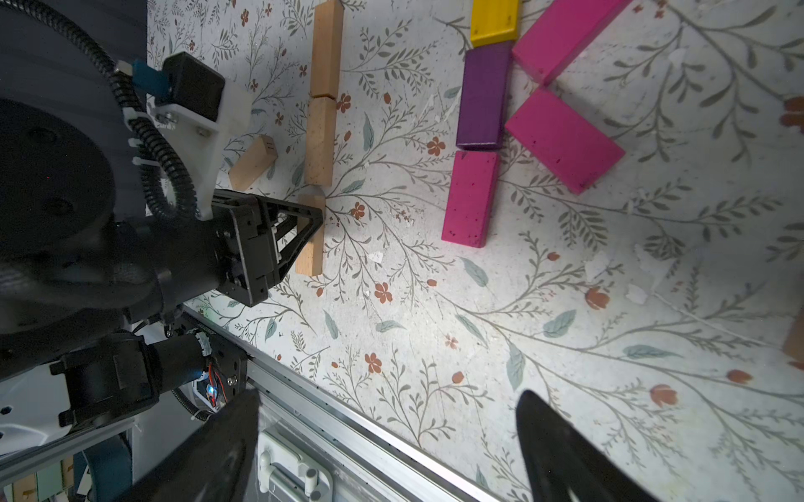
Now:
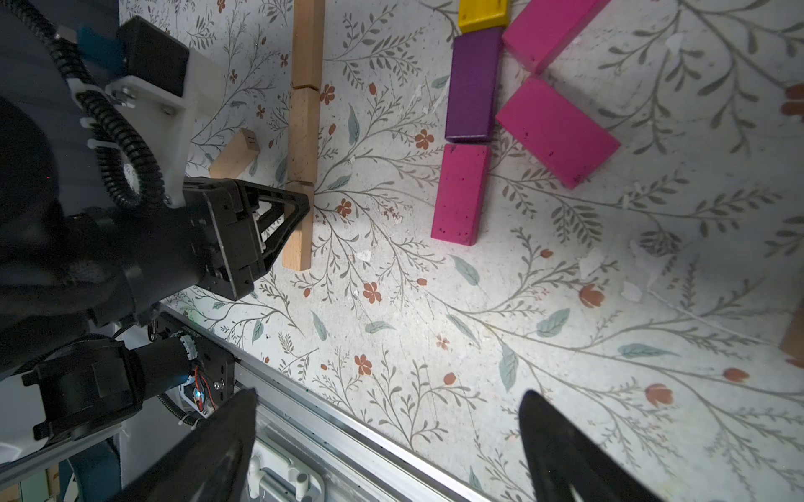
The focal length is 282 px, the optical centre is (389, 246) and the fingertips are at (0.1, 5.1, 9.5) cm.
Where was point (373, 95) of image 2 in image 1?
[388, 104]
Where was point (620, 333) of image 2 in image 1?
[625, 334]
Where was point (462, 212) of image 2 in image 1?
[471, 215]
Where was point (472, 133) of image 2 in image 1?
[483, 140]
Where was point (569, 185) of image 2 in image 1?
[575, 191]
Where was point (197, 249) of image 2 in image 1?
[220, 257]
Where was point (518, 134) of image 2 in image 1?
[526, 142]
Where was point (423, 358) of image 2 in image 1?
[432, 357]
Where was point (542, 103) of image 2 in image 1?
[550, 113]
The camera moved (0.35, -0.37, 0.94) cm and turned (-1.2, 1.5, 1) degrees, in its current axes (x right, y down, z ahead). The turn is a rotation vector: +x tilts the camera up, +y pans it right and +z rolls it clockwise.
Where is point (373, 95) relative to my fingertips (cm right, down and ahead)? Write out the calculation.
Match in image 1: (388, 104)
Lens distortion: small
Without the rotation = (388, 104) rotated by (1.2, -1.5, -1) degrees = (378, 97)
Parallax in x = 378 - 373 = 5 px, too small to triangulate
Depth by eye ≈ 22.9 cm
Right of the camera ≈ -1.2 cm
Down from the camera ≈ -11.4 cm
Offset = (right, down, depth) - fingertips = (-1.2, -11.4, 22.9) - (0.1, 5.1, 9.5) = (-1.3, -16.5, 13.4) cm
Is that point where the fingertips would close? no
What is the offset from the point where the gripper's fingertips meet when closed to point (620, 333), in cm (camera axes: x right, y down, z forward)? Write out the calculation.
Match in image 1: (625, 334)
Lens distortion: small
Without the rotation = (625, 334) rotated by (1.2, -1.5, -1) degrees = (613, 322)
Parallax in y = 322 - 333 = -11 px
Pixels from centre = 322 - 246 = 76 px
Depth = (focal length × move down - pixels from centre × move ahead) / parallax = (282 × (-0.37) - 76 × 0.94) / (-11) = (-104.34 - 71.44) / (-11) = -175.78 / (-11) = 16.0 cm
Right of the camera ≈ 13.2 cm
Down from the camera ≈ 4.6 cm
Offset = (right, down, depth) - fingertips = (13.2, 4.6, 16.0) - (0.1, 5.1, 9.5) = (13.1, -0.5, 6.5) cm
Is that point where the fingertips would close? no
